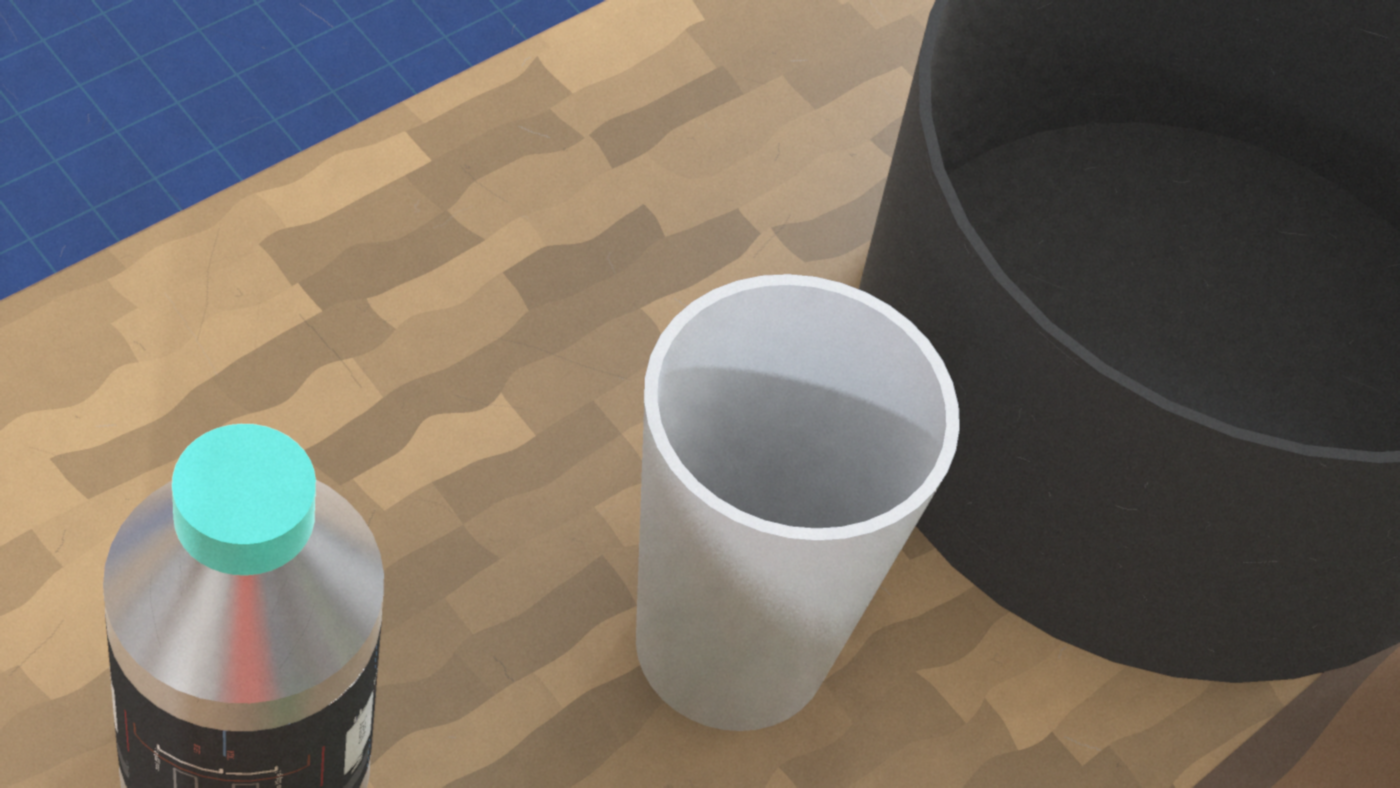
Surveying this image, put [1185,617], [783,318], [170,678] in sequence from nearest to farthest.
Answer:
[170,678] < [783,318] < [1185,617]

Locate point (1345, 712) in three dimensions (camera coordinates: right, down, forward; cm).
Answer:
(17.3, 8.6, 74.9)

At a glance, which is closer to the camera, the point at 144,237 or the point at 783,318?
the point at 783,318

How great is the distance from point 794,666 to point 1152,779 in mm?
109

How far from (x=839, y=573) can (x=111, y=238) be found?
1.301 metres

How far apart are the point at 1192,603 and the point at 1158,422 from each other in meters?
0.076

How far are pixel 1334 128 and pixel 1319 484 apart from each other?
0.204 metres

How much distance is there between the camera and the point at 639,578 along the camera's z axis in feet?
2.298

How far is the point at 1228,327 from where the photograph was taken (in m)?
0.812

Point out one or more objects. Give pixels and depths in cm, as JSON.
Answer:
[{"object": "bottle", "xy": [244, 624], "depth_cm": 59.9}]

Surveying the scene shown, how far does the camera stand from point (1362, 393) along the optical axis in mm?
805

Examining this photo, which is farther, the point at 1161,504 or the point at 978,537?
the point at 978,537

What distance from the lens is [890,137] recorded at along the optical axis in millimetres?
842

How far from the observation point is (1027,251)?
0.818 m

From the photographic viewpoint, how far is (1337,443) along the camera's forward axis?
0.794 m

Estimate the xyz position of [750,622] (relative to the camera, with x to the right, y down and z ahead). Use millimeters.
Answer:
(12, 54, 663)

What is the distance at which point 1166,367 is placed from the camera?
80.1cm

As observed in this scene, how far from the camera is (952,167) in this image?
0.829 m
